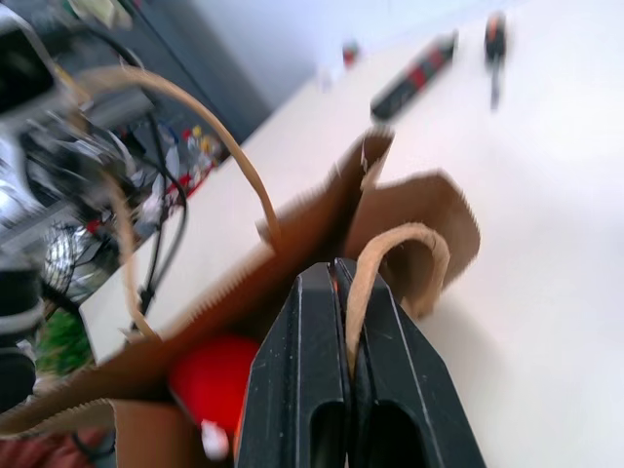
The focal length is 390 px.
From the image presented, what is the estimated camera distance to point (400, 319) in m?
0.068

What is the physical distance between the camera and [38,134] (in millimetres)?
197

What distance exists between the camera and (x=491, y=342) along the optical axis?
21.9 centimetres

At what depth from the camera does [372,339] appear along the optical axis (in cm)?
6.3

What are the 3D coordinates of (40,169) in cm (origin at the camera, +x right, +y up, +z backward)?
(-14.2, 3.4, -20.3)

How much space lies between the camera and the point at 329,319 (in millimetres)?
66

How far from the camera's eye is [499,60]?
42.9 centimetres

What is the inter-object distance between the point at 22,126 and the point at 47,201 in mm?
43

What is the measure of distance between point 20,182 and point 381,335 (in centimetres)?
22.4

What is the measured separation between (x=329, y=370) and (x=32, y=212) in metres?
0.258

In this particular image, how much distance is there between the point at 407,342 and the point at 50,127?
0.703ft

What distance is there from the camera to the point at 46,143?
0.198 m

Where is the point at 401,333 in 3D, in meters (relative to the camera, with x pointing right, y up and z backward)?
(0.016, -0.017, -0.065)

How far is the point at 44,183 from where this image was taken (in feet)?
0.680

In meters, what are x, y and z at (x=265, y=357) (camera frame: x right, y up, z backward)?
(-0.007, -0.020, -0.062)

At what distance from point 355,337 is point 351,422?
0.013m

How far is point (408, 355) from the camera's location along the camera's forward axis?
0.203ft
